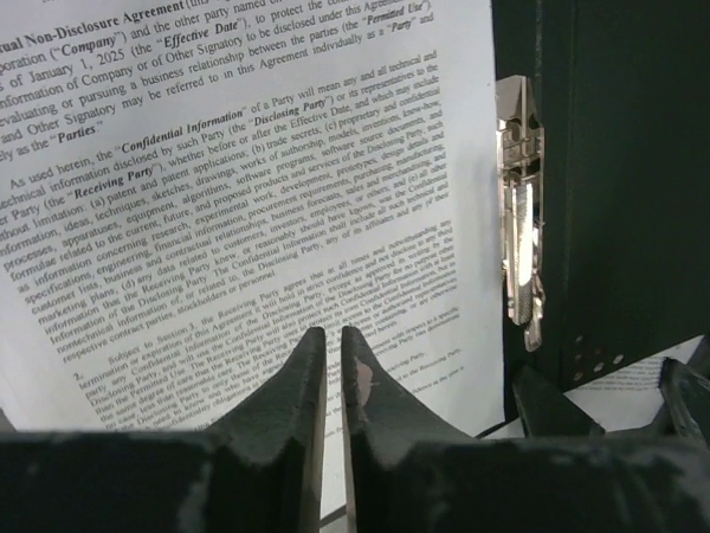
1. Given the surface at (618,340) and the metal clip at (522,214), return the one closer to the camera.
The nearer to the camera, of the surface at (618,340) and the metal clip at (522,214), is the metal clip at (522,214).
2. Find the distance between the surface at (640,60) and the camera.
The range from the camera to the surface at (640,60) is 238 mm.
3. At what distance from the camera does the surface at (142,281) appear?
Along the camera's viewing axis, the surface at (142,281) is 176 mm out.
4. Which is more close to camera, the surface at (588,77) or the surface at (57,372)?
Of the surface at (57,372) and the surface at (588,77), the one nearer the lens is the surface at (57,372).
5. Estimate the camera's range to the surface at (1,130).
The surface at (1,130) sits 140 mm from the camera.
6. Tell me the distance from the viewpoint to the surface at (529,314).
The distance from the camera to the surface at (529,314) is 274 mm.
